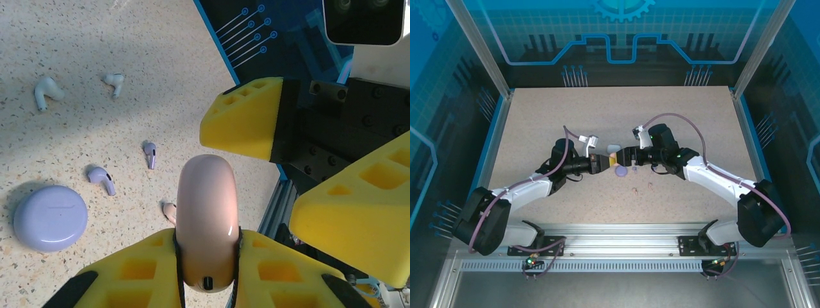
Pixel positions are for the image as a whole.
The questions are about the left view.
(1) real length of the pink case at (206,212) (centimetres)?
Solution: About 4.3 cm
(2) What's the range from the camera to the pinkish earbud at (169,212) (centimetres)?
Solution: About 29.2 cm
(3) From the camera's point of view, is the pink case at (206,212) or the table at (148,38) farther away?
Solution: The table
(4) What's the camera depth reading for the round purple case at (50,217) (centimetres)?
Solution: About 17.7 cm
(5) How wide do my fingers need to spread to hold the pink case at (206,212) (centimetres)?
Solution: About 1.9 cm
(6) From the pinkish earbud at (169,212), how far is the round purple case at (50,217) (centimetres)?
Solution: About 13.6 cm
